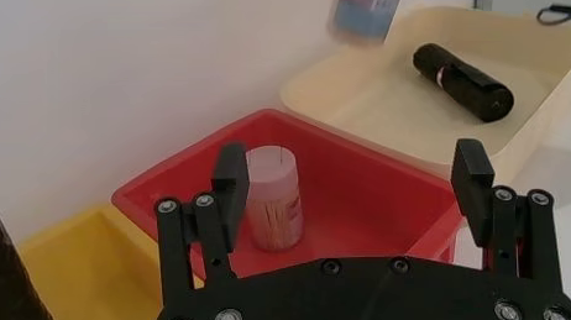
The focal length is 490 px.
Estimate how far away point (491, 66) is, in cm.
71.2
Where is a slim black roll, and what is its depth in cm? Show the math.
Pixel: (462, 82)
Opposite edges: (452, 98), (472, 66)
Size in the image = sqrt((472 - 452)**2 + (98 - 66)**2) = 38 px
Actual size ~ 4.9 cm
Distance = focal length * actual size / size in the image = 490 * 4.9 / 38 = 63.2 cm
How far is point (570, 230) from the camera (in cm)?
47.1
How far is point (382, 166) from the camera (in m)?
0.425
